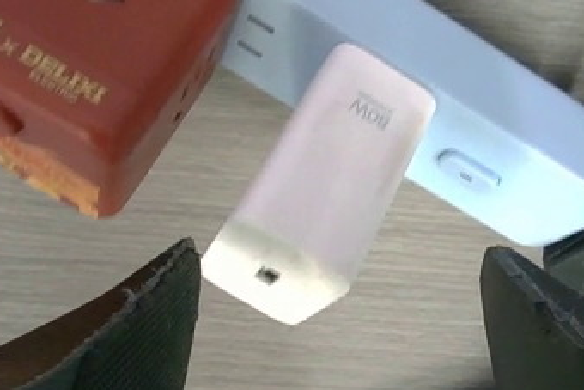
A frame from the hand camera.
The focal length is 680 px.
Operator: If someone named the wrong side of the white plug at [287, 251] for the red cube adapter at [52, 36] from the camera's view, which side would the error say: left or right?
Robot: Right.
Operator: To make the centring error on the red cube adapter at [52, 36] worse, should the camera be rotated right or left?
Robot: Right.
